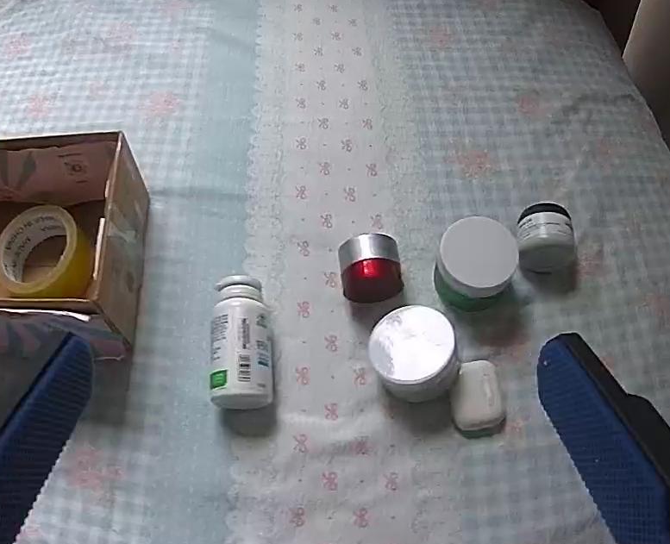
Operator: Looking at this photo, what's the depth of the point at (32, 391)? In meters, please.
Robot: 0.085 m
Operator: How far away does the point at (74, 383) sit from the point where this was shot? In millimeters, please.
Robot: 101 mm
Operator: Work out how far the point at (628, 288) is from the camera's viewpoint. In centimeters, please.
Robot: 46.1 cm
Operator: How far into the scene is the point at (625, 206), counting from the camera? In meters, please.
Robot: 0.507 m
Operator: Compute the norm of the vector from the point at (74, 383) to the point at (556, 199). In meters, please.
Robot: 0.503 m
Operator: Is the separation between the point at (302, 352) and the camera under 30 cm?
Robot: no
